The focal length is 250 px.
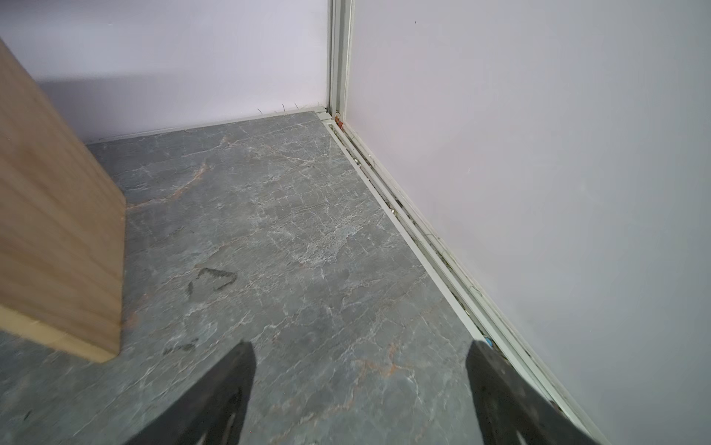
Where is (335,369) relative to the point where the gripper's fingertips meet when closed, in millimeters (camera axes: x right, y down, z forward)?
(-21, 88, 143)

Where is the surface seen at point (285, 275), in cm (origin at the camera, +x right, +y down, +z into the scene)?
(-8.4, 6.7, 28.9)

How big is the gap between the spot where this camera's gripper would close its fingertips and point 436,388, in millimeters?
193

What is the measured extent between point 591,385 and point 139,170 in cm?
61.1

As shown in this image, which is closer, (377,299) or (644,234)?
(644,234)

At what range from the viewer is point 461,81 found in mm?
291

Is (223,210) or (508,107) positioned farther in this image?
(223,210)

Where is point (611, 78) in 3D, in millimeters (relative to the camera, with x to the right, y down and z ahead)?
(186, -94, 183)

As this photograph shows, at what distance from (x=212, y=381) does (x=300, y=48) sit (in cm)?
52.7

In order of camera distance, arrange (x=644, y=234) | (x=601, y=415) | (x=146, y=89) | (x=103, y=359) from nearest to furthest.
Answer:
(x=644, y=234) → (x=103, y=359) → (x=601, y=415) → (x=146, y=89)

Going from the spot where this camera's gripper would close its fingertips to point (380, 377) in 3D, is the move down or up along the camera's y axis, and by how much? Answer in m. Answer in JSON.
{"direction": "down", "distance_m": 0.095}

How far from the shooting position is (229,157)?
1.322 feet

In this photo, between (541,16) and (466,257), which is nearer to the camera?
(541,16)

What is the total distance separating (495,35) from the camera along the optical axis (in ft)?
0.797

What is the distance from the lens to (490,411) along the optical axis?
0.079m

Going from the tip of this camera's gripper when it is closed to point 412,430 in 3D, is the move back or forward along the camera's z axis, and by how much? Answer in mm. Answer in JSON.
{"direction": "forward", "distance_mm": 122}

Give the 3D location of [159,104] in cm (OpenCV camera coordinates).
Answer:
(-33.6, -17.3, 42.0)

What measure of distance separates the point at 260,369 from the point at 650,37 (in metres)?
0.377

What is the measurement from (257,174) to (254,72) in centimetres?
20.8

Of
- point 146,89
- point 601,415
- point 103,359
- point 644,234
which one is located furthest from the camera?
point 146,89

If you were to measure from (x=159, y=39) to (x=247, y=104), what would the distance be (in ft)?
0.495

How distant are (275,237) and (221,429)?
9.83 inches

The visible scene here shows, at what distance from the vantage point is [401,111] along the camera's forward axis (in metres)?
0.402

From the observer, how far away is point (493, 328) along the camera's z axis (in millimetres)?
301

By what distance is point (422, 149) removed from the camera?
0.383 meters

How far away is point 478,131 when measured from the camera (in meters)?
0.289

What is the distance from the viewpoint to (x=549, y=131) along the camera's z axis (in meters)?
0.227
